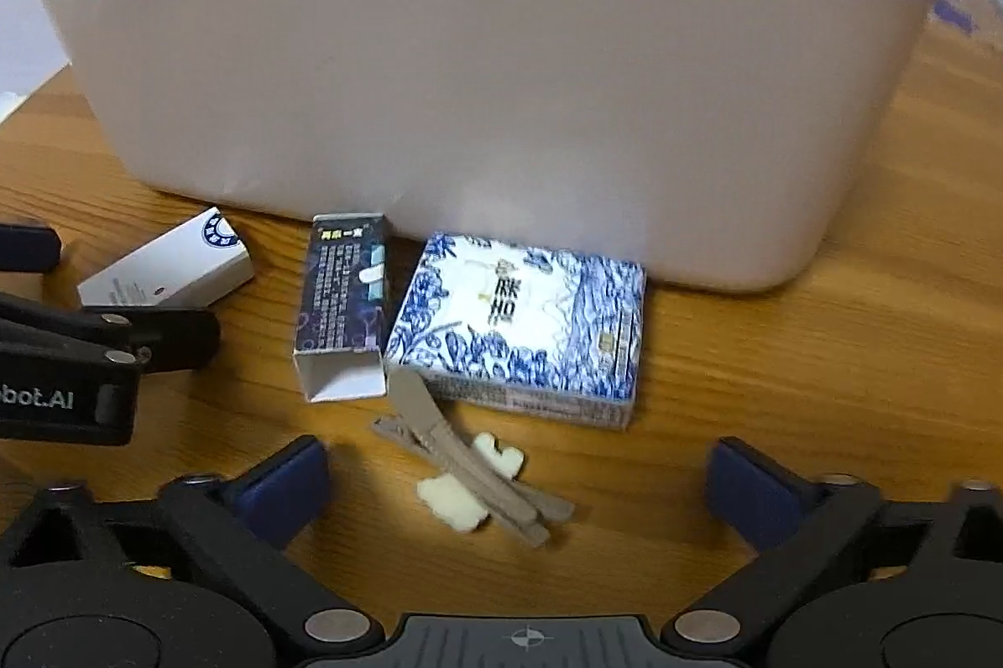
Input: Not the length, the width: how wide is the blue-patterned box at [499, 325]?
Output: Approx. 6.3 cm.
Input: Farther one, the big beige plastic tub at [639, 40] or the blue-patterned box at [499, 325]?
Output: The blue-patterned box.
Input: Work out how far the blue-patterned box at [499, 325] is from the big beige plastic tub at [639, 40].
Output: Approx. 7.7 cm.
